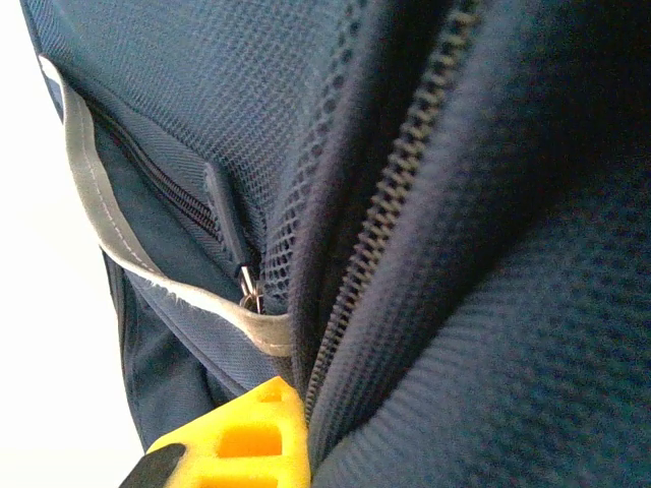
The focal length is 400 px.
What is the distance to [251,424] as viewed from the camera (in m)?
0.071

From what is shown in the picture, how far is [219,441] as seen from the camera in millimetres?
65

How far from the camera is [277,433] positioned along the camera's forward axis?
0.071m

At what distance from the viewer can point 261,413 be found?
2.90 inches

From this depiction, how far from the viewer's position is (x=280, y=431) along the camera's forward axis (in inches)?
2.79

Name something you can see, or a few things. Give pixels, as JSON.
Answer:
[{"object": "zipper track", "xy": [382, 233]}]

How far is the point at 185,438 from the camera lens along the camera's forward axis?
0.214ft

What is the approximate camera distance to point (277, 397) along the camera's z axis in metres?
0.081
